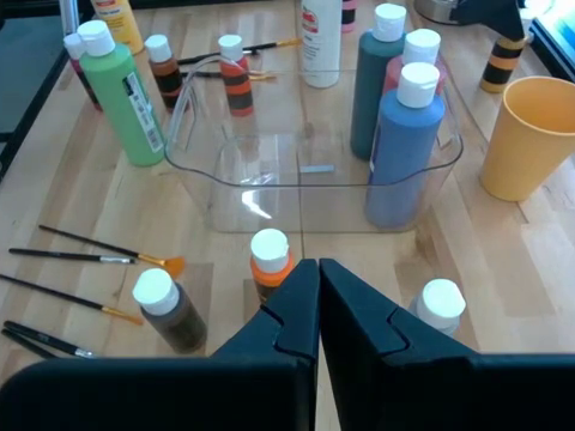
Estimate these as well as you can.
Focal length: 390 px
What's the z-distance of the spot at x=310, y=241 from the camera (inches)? 15.5 inches
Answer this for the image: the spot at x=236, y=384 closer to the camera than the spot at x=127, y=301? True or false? true
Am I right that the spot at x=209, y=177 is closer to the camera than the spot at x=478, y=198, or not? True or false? true
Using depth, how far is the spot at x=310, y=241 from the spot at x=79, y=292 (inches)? 9.1 inches
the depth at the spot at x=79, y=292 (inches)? 14.8 inches
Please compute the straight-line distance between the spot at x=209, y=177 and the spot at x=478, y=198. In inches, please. 11.3 inches
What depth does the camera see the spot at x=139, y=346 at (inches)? 13.4 inches
